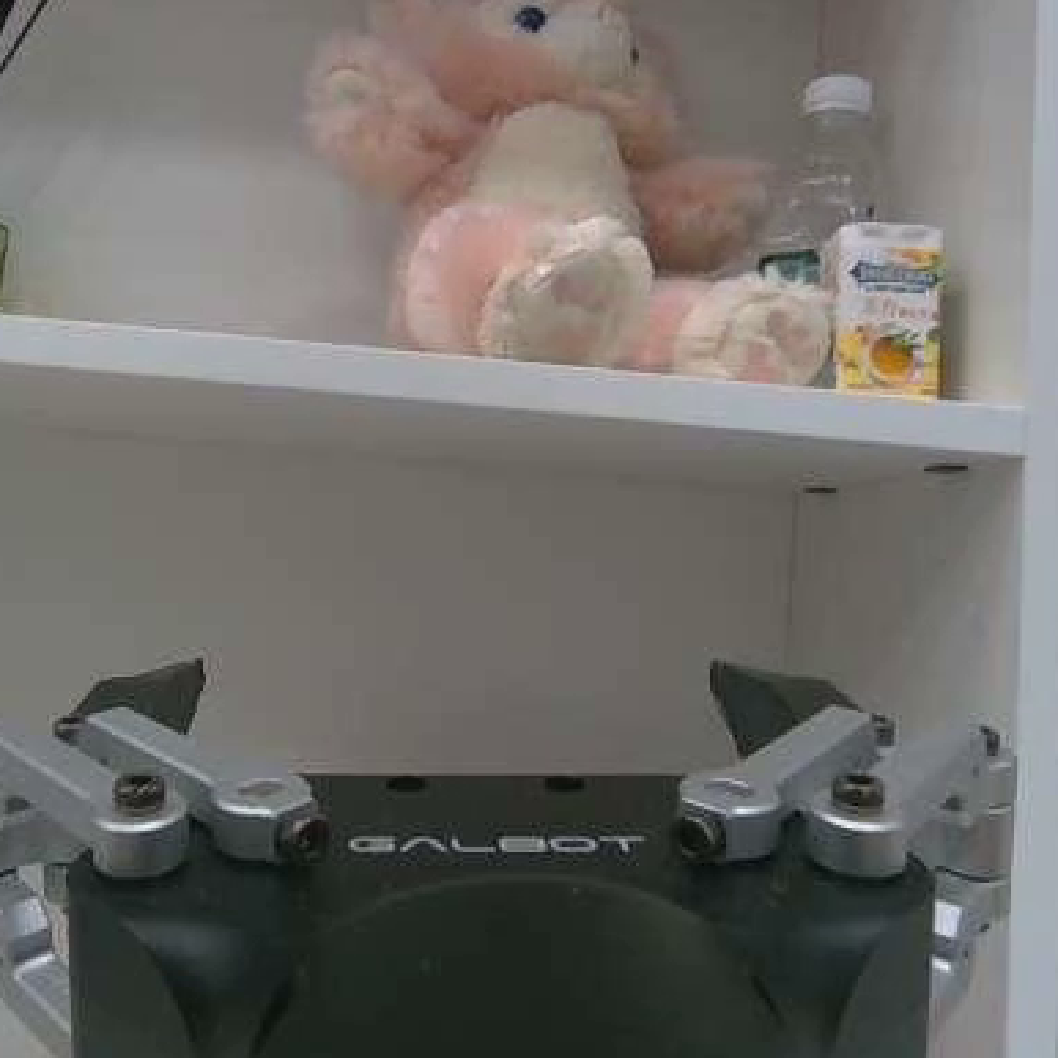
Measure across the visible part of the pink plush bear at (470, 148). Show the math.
True size: about 21.7 cm
Opposite edges: (312, 134), (760, 176)
Size in pixels = sqrt((760 - 312)^2 + (176 - 134)^2) = 450 px
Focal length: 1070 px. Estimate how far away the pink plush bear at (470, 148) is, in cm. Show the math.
Distance = focal length * true size / size in pixels = 1070 * 21.7 / 450 = 51.6 cm
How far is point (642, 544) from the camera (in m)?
0.60
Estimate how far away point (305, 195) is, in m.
0.63
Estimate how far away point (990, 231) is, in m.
0.41
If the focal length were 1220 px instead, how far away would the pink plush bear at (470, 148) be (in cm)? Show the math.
Distance = focal length * true size / size in pixels = 1220 * 21.7 / 450 = 58.8 cm
